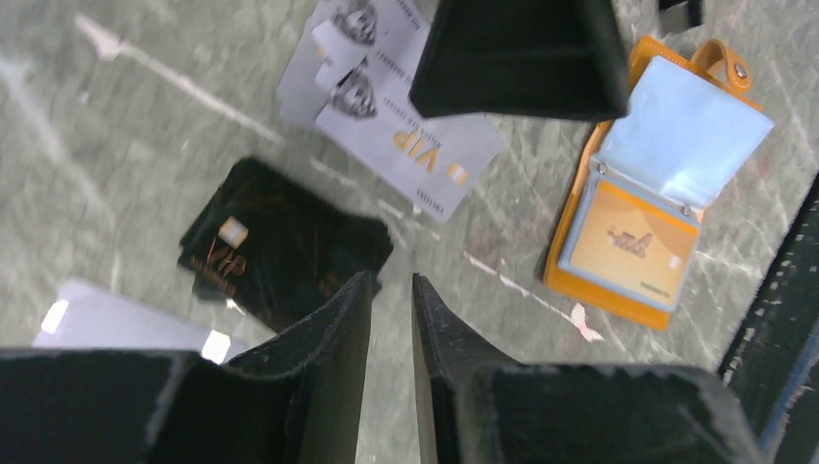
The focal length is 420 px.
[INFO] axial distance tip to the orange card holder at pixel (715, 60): 15.7 cm.
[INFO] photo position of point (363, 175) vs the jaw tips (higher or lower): Higher.
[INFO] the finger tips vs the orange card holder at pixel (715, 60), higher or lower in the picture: Lower.
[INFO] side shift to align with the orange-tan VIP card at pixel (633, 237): Right by 14.3 cm.
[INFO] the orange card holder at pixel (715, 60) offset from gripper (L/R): Right by 18.8 cm.
